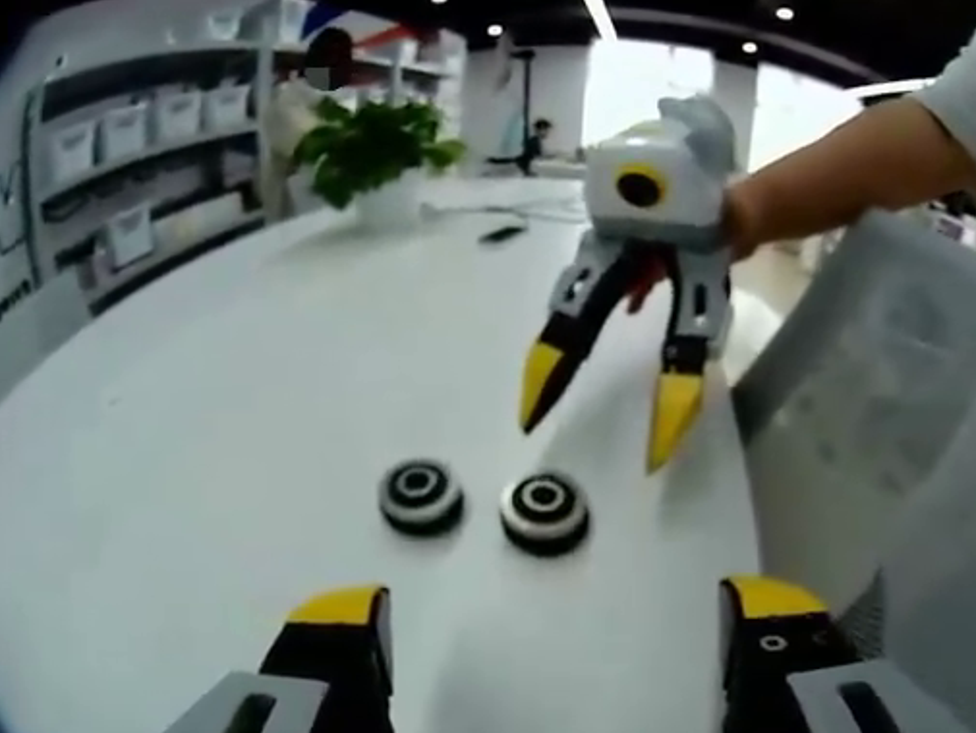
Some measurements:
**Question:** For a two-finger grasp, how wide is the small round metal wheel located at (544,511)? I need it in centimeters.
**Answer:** About 4.1 centimeters, judging by the image.

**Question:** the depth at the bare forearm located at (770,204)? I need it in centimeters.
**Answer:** 24.1 centimeters, roughly.

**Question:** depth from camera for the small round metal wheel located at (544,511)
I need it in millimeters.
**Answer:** It's roughly 185 millimeters from the lens.

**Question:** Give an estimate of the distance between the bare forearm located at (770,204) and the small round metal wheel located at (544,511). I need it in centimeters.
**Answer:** 25.5 centimeters

